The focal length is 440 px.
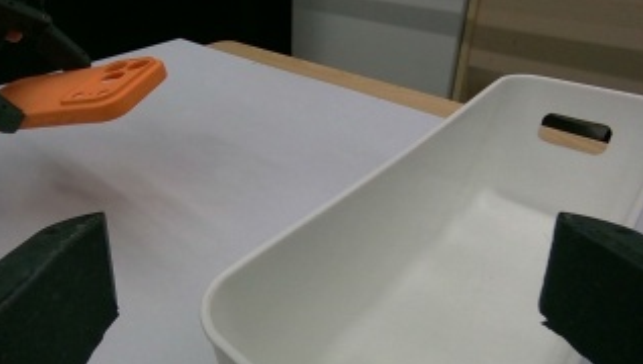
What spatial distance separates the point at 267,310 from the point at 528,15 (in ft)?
4.657

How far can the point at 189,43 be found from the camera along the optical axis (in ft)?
2.349

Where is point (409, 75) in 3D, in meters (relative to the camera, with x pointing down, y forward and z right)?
(-0.380, 1.622, 0.312)

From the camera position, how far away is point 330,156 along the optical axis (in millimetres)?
402

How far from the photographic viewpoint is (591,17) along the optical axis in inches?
48.87

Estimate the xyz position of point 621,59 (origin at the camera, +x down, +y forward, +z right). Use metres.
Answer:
(-0.324, 1.239, 0.794)

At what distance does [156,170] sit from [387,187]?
24.4cm

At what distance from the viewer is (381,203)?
0.213 metres

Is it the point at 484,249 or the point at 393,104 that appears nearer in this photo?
the point at 484,249

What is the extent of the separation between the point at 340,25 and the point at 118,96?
154.4 centimetres

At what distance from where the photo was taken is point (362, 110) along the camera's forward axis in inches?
19.22

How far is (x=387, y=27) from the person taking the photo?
5.219 feet

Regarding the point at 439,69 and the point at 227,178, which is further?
the point at 439,69

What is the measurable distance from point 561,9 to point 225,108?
1.162 m

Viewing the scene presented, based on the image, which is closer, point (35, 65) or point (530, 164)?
point (530, 164)

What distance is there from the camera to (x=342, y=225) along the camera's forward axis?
0.191 m

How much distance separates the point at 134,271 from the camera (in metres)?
0.273

